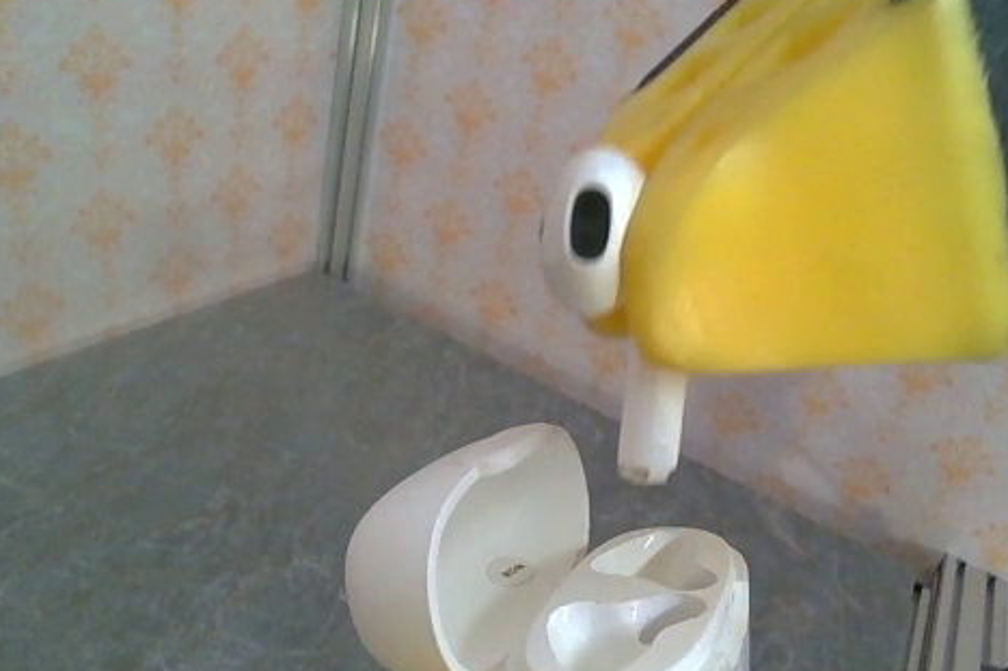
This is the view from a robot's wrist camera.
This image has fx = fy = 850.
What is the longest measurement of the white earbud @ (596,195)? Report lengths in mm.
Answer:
About 14 millimetres.
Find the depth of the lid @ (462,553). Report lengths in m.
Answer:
About 0.087 metres.
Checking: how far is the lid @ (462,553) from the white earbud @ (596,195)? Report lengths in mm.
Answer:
About 38 millimetres.
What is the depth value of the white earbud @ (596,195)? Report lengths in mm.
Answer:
About 75 millimetres.
